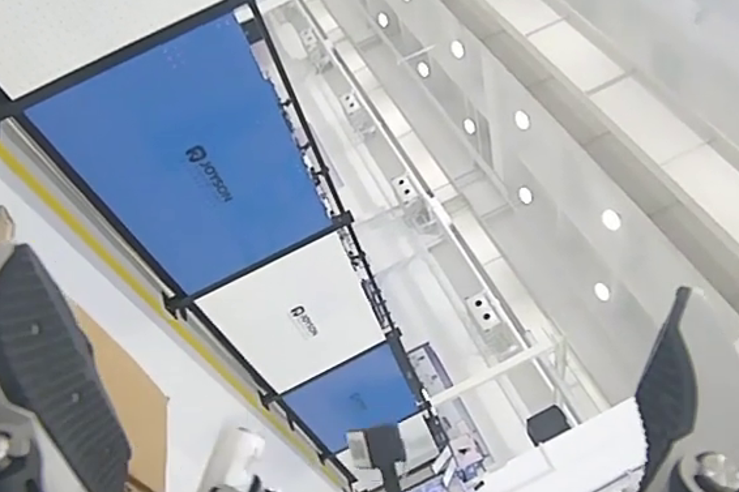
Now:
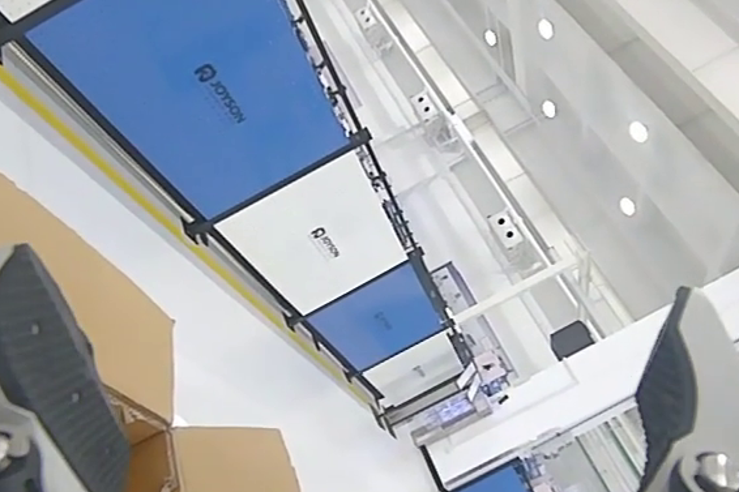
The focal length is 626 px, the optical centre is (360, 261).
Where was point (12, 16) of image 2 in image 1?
[13, 93]
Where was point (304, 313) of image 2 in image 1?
[280, 392]
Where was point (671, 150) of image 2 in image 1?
[643, 239]
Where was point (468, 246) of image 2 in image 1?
[445, 327]
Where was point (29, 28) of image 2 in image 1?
[28, 105]
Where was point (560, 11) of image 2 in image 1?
[536, 104]
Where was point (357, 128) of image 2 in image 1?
[339, 209]
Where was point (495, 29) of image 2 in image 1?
[474, 118]
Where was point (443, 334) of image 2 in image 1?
[419, 417]
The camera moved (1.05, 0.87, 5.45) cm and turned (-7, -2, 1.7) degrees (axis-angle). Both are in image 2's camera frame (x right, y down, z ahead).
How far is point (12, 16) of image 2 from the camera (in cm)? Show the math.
In image 1: (13, 93)
Lens distortion: too large to triangulate
Depth ≈ 239.7 cm
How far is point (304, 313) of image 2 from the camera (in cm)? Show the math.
In image 1: (280, 392)
Lens distortion: small
With the camera's turn undone = (280, 392) rotated by (7, 2, -1.7) degrees = (306, 315)
Shift in x = 306 - 304 = 2 px, too small to triangulate
Depth ≈ 473.7 cm
